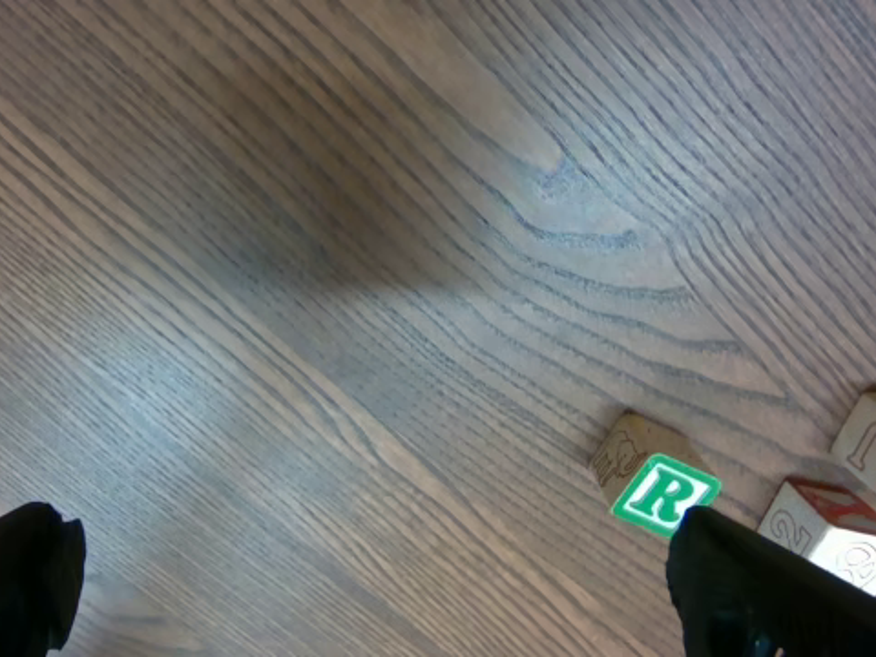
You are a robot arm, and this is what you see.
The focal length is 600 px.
Question: For the cube located at (654, 477), what's the left/right correction for the gripper in meters?
Answer: Right by 0.109 metres

Question: How far is it, along the gripper's heading, from the fingertips to the cube located at (654, 477) in meters?
Answer: 0.098 metres

